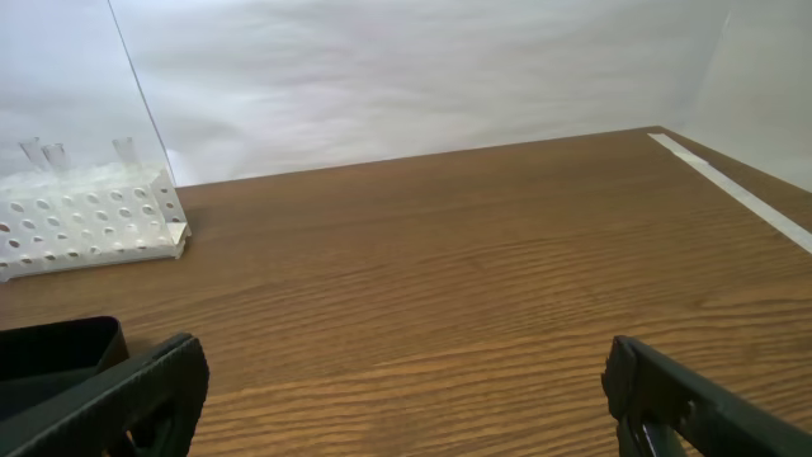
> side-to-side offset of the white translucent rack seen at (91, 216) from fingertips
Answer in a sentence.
Measured sideways from the fingers, the position of the white translucent rack seen at (91, 216) is 0.333m to the left.
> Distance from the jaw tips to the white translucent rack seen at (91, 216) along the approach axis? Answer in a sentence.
The white translucent rack seen at (91, 216) lies ahead of the gripper tips, along the gripper axis, by 0.264m.
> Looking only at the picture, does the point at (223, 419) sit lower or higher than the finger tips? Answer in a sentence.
In the picture, the point at (223, 419) appears lower than the finger tips.
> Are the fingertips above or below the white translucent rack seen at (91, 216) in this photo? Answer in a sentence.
The fingertips appear below the white translucent rack seen at (91, 216) in the photo.
